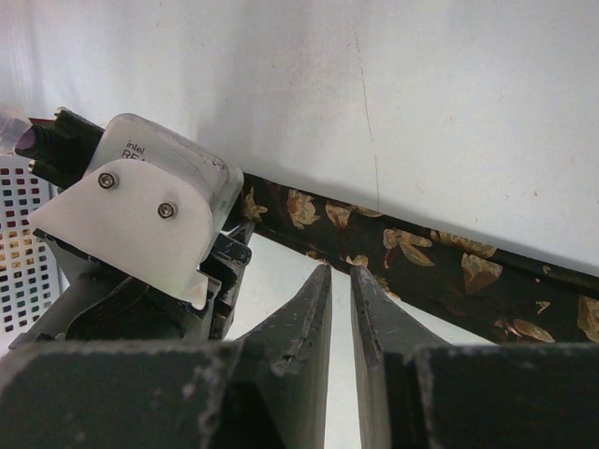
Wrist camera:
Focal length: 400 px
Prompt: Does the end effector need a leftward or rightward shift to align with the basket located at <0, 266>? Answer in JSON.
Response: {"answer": "left"}

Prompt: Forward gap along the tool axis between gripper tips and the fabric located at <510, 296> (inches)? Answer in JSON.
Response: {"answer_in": 0.9}

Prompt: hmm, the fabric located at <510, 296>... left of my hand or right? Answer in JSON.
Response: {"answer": "right"}

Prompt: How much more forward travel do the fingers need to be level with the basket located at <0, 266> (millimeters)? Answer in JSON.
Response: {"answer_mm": 132}

